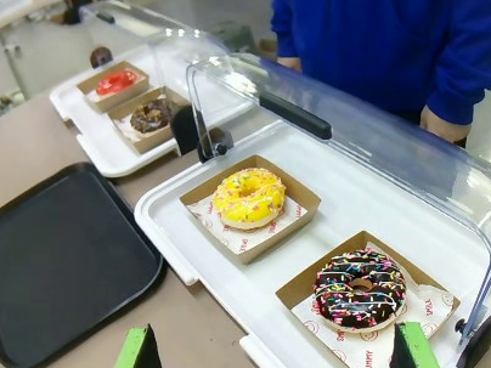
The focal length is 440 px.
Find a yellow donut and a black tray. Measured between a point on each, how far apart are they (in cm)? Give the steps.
Yellow donut: at (249, 198), depth: about 54.4 cm
Black tray: at (63, 259), depth: about 54.8 cm
Gap across the image: about 28.2 cm
Depth gap = 54.8 - 54.4 = 0.4 cm
Straight-line distance = sqrt(gap across the image^2 + depth gap^2) = sqrt(28.2^2 + 0.4^2) = 28.2 cm
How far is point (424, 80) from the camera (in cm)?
68.0
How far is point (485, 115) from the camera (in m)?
2.150
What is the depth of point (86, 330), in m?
0.451
